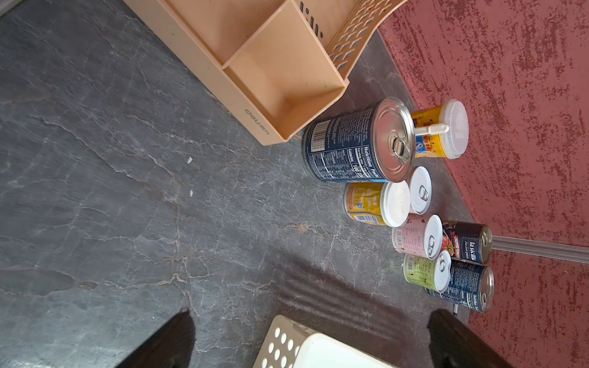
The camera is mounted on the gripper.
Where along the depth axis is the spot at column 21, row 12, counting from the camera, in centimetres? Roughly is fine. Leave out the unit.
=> 18
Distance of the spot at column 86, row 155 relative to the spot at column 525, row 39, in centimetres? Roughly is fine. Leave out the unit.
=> 57
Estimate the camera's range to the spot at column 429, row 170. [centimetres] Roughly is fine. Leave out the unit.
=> 55
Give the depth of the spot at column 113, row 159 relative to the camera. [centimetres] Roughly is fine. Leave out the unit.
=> 21
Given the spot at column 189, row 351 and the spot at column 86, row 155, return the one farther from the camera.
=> spot at column 86, row 155
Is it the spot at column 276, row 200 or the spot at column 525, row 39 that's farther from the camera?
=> spot at column 525, row 39
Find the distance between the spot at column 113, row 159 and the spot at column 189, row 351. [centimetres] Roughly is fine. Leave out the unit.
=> 17
